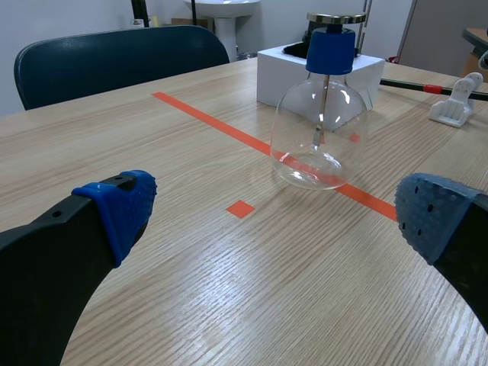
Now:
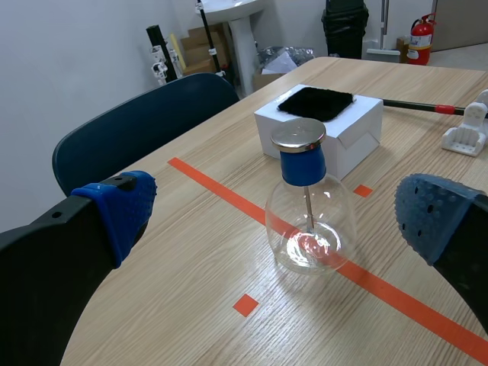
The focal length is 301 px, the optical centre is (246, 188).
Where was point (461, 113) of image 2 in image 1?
[448, 92]
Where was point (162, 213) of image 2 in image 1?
[143, 130]
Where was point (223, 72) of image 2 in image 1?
hidden
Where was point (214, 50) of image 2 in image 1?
hidden
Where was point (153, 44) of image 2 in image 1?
[135, 16]
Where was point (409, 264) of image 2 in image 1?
hidden
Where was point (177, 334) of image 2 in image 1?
[158, 227]
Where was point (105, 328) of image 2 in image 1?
hidden
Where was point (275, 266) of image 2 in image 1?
[273, 181]
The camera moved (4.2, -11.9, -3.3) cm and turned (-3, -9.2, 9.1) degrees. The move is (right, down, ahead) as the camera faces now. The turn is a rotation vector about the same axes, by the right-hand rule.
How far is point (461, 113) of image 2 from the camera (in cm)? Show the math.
Same point in image 1: (448, 92)
Lens distortion: small
Corrected for the turn = (448, 92) rotated by (3, 9.2, -9.1) degrees = (510, 20)
Disparity in y = 20 - 113 = -93 px
Pixels from centre = 20 - 188 = -168 px
Depth = (focal length * move down - pixels from centre * move ahead) / disparity = (301 * (-11.9) - (-168) * (-3.3)) / (-93) = (-3581.9 - 554.4) / (-93) = -4136.3 / (-93) = 44.5 cm
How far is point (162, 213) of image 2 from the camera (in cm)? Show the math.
Same point in image 1: (143, 130)
Lens distortion: small
Corrected for the turn = (143, 130) rotated by (3, 9.2, -9.1) degrees = (185, 129)
Disparity in y = 129 - 213 = -84 px
Pixels from centre = 129 - 188 = -59 px
Depth = (focal length * move down - pixels from centre * move ahead) / disparity = (301 * (-11.9) - (-59) * (-3.3)) / (-84) = (-3581.9 - 194.7) / (-84) = -3776.6 / (-84) = 45.0 cm
